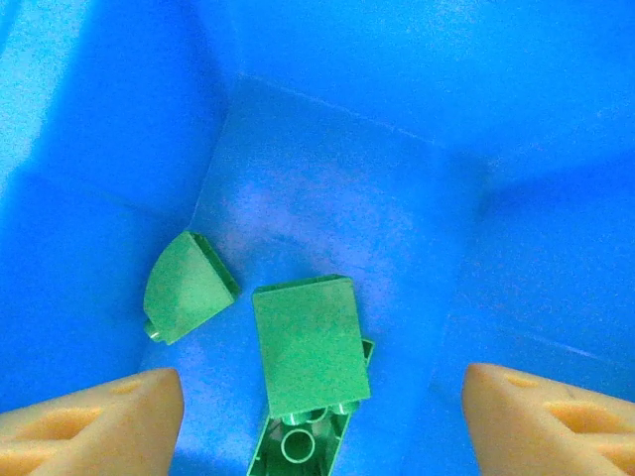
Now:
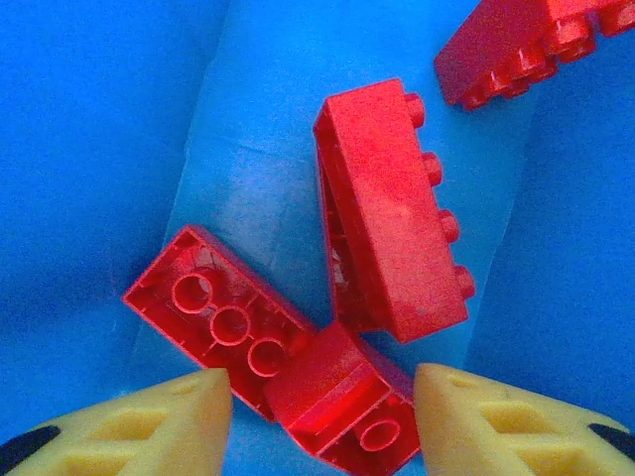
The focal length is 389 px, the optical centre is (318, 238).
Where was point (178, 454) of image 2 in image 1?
on the gripper
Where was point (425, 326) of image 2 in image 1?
moved
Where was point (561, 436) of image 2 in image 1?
on the gripper
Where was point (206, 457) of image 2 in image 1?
on the gripper
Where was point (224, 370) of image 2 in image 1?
on the gripper
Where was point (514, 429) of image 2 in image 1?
on the gripper
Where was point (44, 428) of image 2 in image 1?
on the gripper
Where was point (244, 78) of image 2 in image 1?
out of view
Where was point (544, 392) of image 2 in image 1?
on the gripper
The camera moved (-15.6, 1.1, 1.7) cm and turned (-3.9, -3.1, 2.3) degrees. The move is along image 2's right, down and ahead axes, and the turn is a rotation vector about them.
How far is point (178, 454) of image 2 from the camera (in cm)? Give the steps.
Same point in image 1: it moves with the camera, so can't triangulate
Depth by eye ≈ 6.2 cm
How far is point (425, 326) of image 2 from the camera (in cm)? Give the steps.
Same point in image 1: it moved, so can't triangulate
Depth by eye ≈ 9.7 cm
